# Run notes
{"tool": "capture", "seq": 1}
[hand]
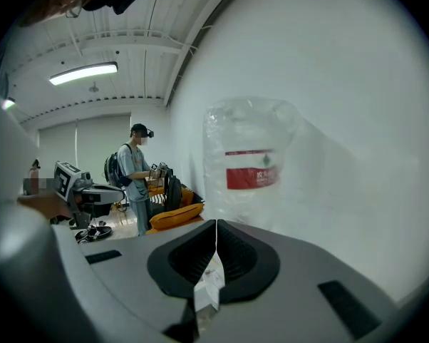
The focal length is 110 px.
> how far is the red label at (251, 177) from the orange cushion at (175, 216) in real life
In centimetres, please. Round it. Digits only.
86
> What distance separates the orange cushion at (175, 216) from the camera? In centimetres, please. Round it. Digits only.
88
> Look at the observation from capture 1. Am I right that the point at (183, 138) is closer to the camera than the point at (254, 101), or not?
Nope
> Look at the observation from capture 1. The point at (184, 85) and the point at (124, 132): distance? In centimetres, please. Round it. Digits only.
197
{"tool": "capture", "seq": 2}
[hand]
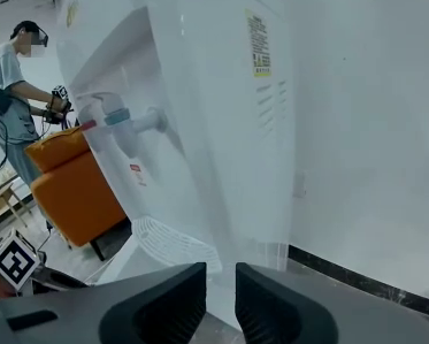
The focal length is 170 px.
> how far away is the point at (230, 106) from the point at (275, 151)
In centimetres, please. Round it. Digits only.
12
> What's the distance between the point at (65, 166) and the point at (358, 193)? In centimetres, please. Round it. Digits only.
101
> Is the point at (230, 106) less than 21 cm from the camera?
Yep
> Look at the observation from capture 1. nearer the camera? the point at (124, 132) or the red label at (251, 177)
red label at (251, 177)
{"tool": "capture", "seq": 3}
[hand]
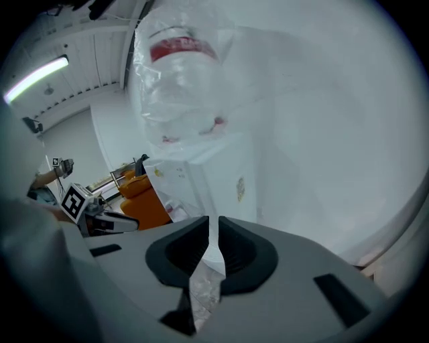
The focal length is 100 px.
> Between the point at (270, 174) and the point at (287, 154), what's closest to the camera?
point at (287, 154)
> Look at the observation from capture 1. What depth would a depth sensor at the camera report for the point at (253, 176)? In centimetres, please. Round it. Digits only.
25
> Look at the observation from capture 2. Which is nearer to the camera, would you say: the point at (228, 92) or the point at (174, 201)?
point at (228, 92)
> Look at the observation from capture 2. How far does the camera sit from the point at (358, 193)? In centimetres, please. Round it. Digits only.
32
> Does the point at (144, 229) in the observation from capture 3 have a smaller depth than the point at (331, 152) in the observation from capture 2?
Nope
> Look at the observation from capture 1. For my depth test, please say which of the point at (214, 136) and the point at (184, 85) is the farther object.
point at (184, 85)
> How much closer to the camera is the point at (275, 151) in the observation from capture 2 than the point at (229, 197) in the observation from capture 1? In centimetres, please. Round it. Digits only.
5
